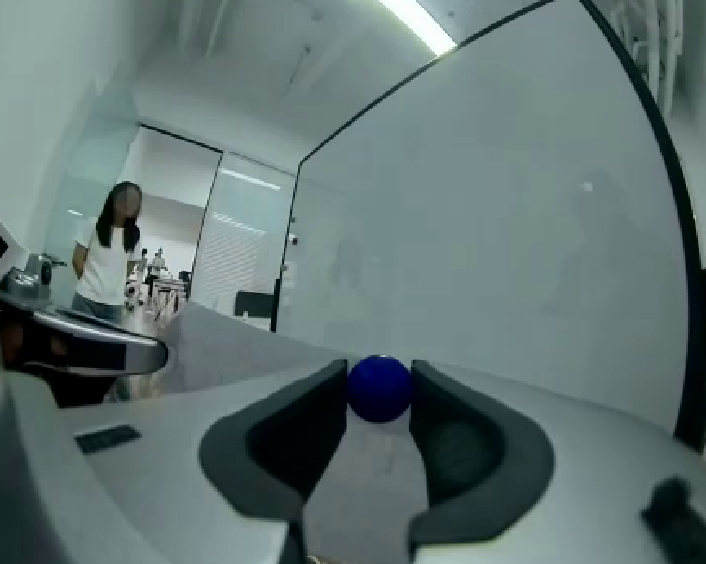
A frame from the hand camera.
The round blue magnet near (377, 388) closer than 51 millimeters to the lens? Reply YES or NO.

NO

the surface at (581, 289) further than 100 millimeters from cam
Reply YES or NO.

YES

Is the surface at (524, 344) nearer than 700 millimeters to the camera or not? Reply YES or NO.

YES

Give the 3D distance separating the round blue magnet near (377, 388) and the surface at (581, 289). In millimeters, please.

305 millimeters

How far from the surface at (232, 43) is the surface at (524, 344)? In millimeters, please.

3312 millimeters

Tell me the distance from the viewpoint to the surface at (568, 385). In millimeters, please.

241 millimeters

